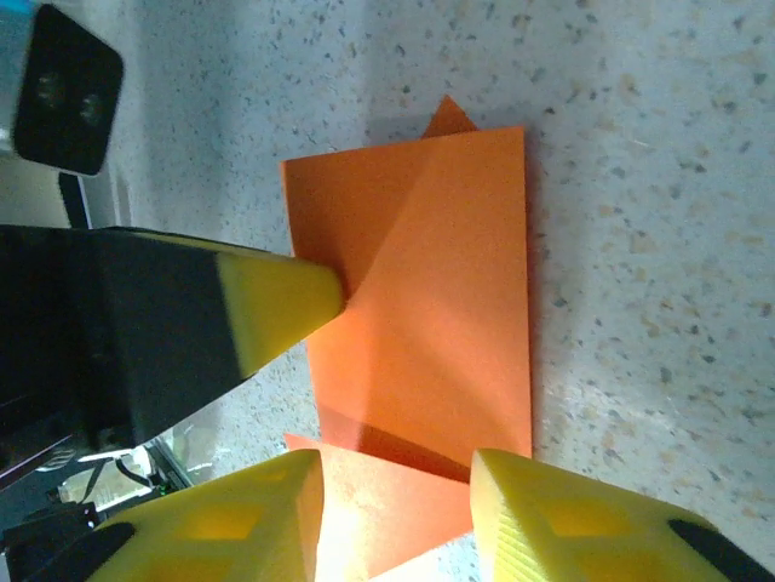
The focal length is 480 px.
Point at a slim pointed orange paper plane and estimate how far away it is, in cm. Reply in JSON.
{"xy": [420, 369], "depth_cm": 14.4}
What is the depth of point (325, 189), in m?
0.152
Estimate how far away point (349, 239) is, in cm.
14.9
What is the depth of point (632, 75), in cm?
8.8
